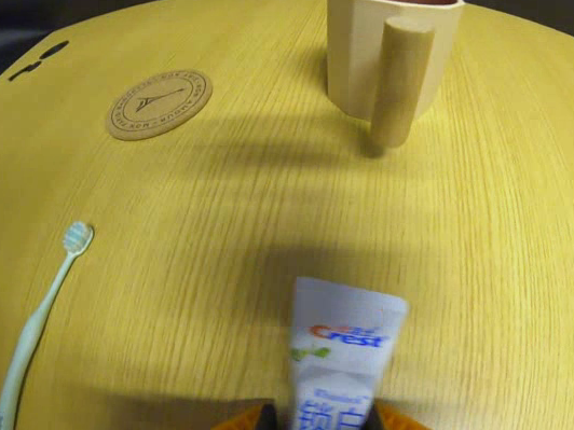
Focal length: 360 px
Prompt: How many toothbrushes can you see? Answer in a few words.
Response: One toothbrush.

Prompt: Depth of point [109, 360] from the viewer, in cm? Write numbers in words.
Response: fifteen centimetres

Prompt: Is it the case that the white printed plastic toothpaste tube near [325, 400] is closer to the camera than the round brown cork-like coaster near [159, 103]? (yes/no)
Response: yes

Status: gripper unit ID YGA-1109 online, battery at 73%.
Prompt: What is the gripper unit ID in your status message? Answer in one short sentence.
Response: The gripper unit ID is YGA-1109.

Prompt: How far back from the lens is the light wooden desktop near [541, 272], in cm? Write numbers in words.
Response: fifteen centimetres

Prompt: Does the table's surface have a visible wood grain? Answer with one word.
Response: Yes

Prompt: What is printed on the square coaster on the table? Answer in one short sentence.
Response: The coaster is round, not square, and it has dark lettering around a simple design in the middle.

